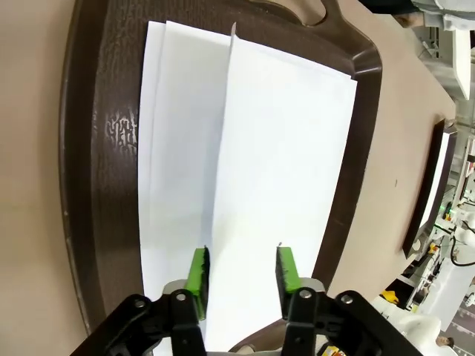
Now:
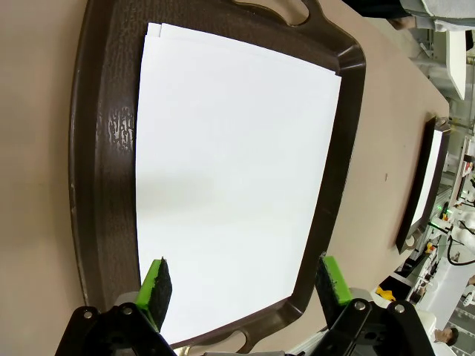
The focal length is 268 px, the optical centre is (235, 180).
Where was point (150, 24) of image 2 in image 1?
[150, 22]
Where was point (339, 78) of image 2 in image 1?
[355, 82]
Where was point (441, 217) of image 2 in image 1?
[444, 217]
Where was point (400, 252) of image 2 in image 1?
[407, 256]
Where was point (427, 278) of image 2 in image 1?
[430, 279]
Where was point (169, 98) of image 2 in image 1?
[174, 108]
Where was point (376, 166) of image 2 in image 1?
[388, 172]
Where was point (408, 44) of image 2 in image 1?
[411, 42]
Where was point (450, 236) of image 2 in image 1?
[453, 237]
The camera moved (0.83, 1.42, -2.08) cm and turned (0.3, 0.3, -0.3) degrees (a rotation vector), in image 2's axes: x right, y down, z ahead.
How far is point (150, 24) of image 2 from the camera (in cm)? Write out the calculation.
Same point in image 1: (150, 22)
Lens distortion: too large to triangulate
Estimated depth ≈ 15.5 cm
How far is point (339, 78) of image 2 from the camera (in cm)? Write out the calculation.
Same point in image 1: (355, 82)
Lens distortion: too large to triangulate
Estimated depth ≈ 28.3 cm
